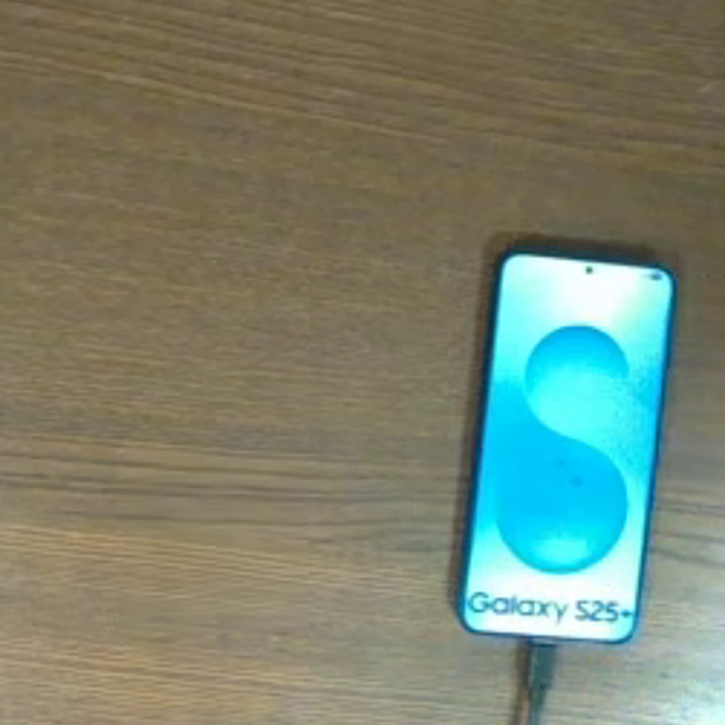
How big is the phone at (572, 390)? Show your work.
Real size ~ 16.0 cm
Edge pixels: (545, 639), (588, 252)
Apparent size = sqrt((588 - 545)**2 + (639 - 252)**2) = 389 px
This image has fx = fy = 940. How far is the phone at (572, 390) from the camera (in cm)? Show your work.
Depth = focal length * real size / apparent size = 940 * 16.0 / 389 = 38.7 cm
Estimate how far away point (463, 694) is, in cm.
39.0
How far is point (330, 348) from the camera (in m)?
0.383
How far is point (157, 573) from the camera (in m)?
0.377
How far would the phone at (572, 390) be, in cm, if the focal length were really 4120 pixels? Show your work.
Depth = focal length * real size / apparent size = 4120 * 16.0 / 389 = 169.5 cm
